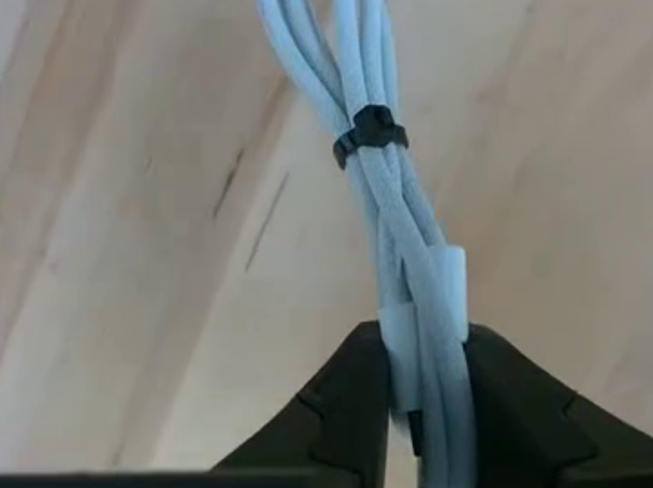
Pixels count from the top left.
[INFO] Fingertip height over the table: 0.032 m
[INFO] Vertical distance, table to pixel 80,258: 0.000 m
